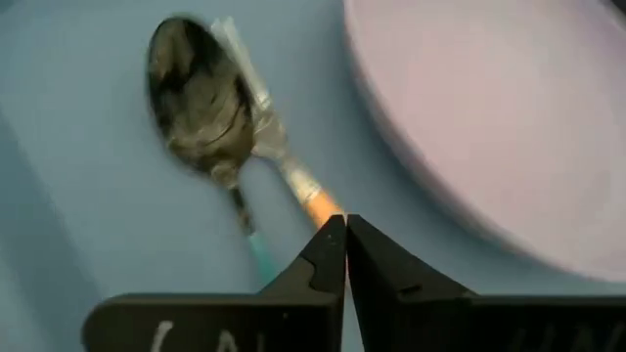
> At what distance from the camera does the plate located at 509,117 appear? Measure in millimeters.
Seen from the camera, the plate located at 509,117 lies at a depth of 196 millimeters.
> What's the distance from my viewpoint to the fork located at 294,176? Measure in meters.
The fork located at 294,176 appears at a camera distance of 0.137 meters.
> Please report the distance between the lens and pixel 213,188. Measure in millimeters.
Pixel 213,188 appears at a camera distance of 132 millimeters.
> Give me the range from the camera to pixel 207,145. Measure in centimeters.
Seen from the camera, pixel 207,145 lies at a depth of 12.7 centimeters.
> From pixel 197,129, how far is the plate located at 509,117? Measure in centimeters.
Between pixel 197,129 and the plate located at 509,117, the distance is 18.2 centimeters.
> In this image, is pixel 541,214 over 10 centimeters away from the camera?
Yes
